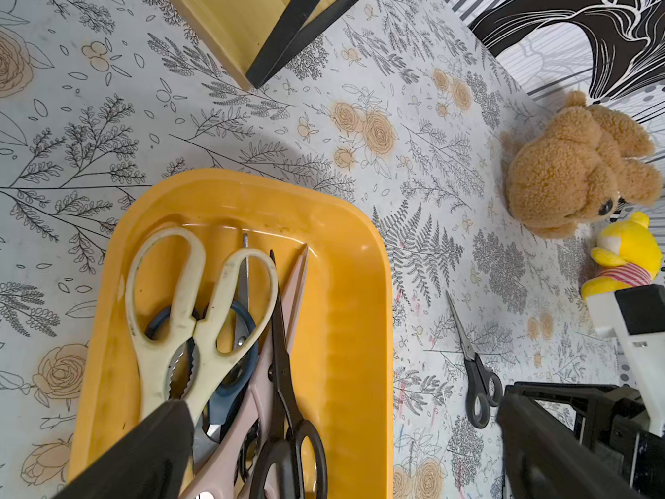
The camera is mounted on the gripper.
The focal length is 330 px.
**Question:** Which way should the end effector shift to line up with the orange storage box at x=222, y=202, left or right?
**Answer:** left

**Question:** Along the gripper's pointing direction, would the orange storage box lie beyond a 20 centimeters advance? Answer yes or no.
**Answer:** No

